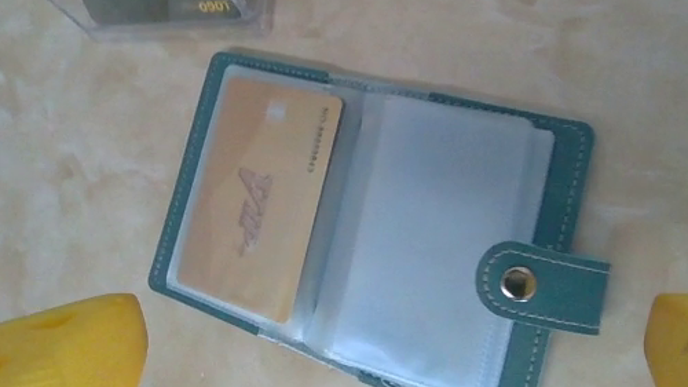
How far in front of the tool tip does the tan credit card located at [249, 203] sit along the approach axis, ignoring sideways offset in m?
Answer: 0.106
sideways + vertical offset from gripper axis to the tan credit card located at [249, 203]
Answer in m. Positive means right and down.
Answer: (-0.056, 0.049)
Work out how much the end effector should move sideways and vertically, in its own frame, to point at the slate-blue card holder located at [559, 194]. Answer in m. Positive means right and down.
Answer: (0.053, 0.025)
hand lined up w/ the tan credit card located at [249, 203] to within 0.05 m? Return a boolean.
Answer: false
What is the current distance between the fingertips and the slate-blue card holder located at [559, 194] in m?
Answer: 0.096
